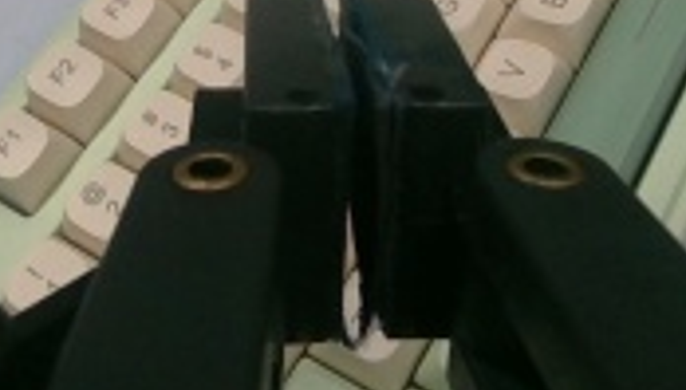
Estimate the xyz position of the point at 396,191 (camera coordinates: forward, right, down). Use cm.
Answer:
(8.6, 0.5, -0.1)

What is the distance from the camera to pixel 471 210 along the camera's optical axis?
8.1 centimetres

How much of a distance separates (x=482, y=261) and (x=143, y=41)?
127 mm

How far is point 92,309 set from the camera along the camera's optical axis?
0.06 m

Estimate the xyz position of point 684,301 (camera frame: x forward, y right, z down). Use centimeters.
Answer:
(6.4, 2.4, 0.7)

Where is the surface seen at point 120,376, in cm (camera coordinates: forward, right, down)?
(5.6, -1.5, 1.2)

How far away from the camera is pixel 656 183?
0.526 ft

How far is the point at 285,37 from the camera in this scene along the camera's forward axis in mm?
95

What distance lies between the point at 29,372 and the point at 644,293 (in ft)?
0.15

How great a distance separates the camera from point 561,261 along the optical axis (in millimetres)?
67

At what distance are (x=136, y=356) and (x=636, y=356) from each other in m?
0.03

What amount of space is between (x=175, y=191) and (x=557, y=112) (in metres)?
0.11

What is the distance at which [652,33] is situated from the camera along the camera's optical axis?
16.8 centimetres

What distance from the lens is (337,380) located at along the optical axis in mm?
148

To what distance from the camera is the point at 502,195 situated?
76mm

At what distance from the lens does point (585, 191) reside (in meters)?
0.08

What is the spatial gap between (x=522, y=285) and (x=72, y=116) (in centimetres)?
13.2

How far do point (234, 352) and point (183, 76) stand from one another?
125 millimetres
